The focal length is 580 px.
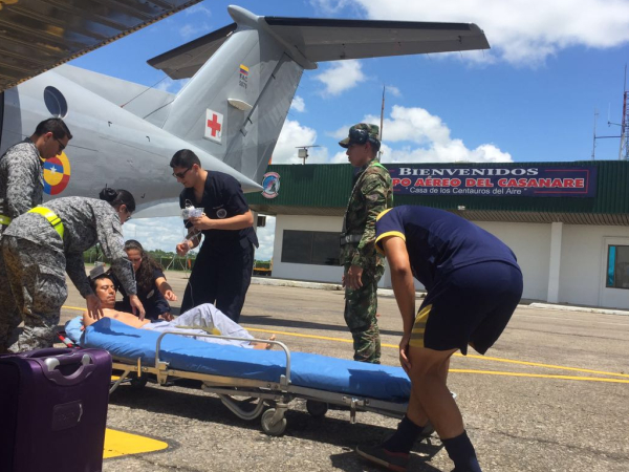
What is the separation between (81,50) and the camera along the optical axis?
2.71 m

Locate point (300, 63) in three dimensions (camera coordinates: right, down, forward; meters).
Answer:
(-0.26, -3.13, 10.55)

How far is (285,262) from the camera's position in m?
28.8

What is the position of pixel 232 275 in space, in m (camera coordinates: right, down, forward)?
(-0.69, 0.33, 4.88)

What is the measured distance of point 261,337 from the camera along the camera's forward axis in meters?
6.95

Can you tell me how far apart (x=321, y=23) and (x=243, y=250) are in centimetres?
557

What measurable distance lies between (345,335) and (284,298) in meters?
7.91

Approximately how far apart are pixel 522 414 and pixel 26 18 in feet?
12.6

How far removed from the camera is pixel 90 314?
13.0ft

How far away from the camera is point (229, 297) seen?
487 centimetres

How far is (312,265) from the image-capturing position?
28.1m

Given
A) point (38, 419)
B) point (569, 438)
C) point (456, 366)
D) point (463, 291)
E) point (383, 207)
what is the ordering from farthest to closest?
point (456, 366), point (383, 207), point (569, 438), point (463, 291), point (38, 419)

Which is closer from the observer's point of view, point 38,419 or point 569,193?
point 38,419

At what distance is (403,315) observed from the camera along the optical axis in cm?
300

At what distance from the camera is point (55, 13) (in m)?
2.37

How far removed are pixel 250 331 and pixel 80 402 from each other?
538 cm

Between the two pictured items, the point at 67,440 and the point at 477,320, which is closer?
the point at 67,440

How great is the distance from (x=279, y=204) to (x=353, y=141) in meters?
23.5

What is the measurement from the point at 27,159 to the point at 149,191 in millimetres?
3317

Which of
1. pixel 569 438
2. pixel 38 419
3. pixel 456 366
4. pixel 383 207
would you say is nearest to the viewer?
pixel 38 419

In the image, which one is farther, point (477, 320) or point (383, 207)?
point (383, 207)

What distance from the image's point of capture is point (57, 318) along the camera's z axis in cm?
385

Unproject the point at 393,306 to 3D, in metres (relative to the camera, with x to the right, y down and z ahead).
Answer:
(2.14, 1.91, 15.72)
